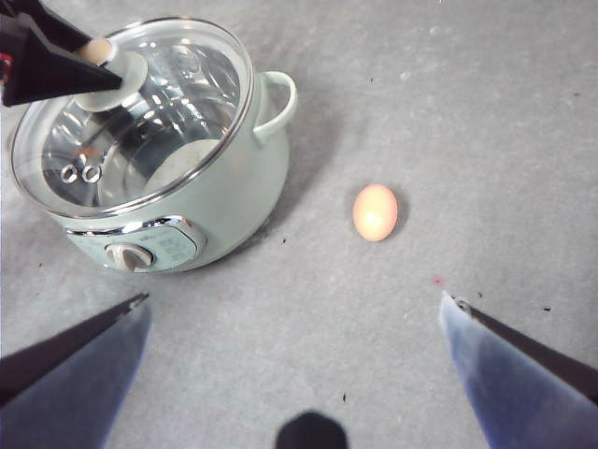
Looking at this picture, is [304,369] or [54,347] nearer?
[54,347]

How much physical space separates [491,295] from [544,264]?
54mm

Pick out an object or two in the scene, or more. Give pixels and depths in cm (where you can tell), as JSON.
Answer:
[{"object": "counter", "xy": [523, 140], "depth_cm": 43.2}, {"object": "pot", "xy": [177, 168]}, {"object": "egg", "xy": [375, 211], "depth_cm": 39.3}]

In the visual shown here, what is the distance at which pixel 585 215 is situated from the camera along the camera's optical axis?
1.253 feet

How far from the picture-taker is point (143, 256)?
14.71 inches

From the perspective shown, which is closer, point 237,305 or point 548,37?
point 237,305

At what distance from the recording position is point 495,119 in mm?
452

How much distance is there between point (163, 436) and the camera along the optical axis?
1.228 ft

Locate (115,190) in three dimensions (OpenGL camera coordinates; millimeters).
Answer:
(-208, 35, -459)

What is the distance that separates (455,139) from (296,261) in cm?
21.4

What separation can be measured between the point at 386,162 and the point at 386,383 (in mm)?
227

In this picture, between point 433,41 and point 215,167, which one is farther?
point 433,41

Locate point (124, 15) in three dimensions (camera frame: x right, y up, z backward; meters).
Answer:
(-0.308, 0.352, -0.718)

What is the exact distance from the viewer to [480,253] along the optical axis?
38.8 centimetres

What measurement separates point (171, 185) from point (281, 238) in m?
0.146

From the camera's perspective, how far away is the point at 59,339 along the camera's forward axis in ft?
0.309

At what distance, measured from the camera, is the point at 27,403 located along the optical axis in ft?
0.249

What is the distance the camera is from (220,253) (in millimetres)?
411
